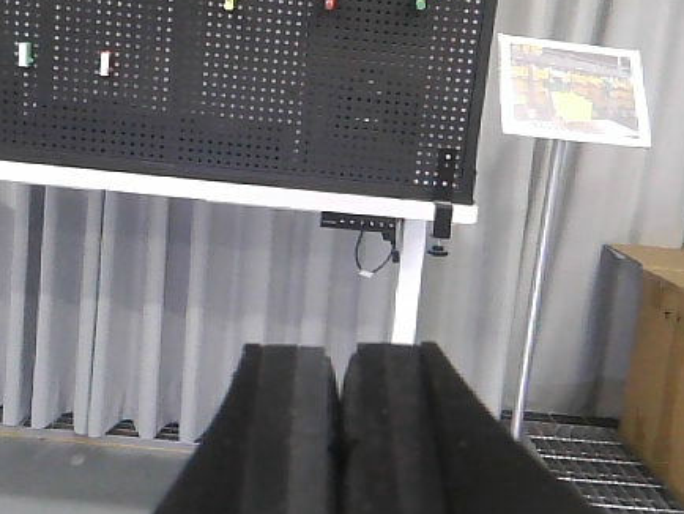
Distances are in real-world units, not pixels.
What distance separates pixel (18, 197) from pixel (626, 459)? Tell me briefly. About 1.56 metres, straight-line.
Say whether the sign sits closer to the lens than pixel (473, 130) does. No
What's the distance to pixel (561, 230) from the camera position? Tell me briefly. 2.03 metres, roughly.
